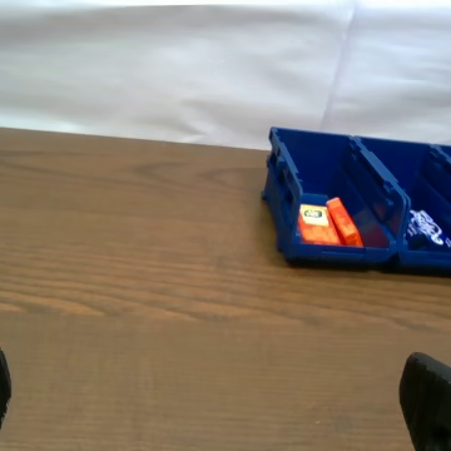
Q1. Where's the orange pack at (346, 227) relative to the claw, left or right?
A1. right

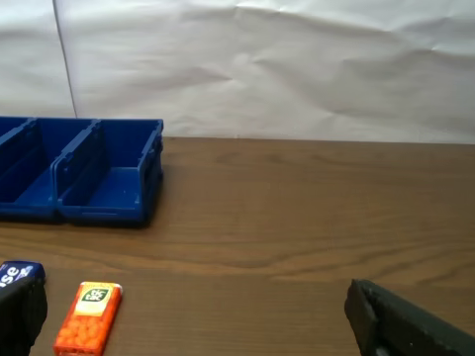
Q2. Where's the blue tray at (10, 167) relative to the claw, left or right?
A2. left

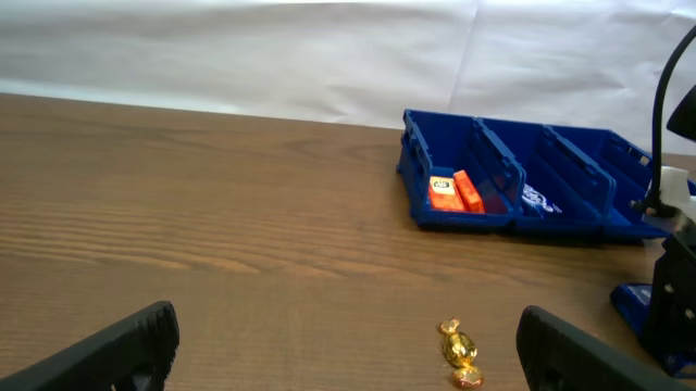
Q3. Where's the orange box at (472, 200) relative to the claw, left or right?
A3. right

